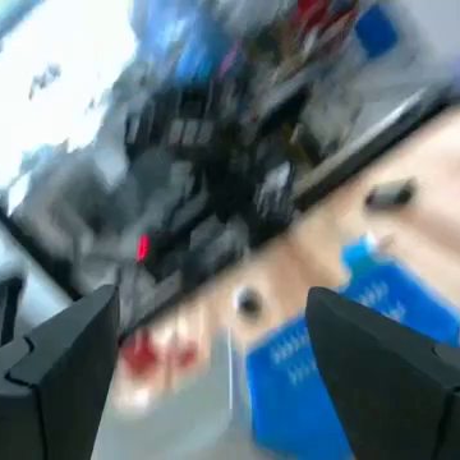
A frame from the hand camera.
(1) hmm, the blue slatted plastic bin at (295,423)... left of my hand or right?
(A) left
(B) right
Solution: (B) right
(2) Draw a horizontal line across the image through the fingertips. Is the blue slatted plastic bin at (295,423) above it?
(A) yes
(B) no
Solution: (B) no
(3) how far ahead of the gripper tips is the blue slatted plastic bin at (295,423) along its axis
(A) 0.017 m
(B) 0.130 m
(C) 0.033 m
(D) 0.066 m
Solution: (B) 0.130 m
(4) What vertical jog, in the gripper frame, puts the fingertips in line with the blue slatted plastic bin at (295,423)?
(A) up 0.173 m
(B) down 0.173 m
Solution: (B) down 0.173 m
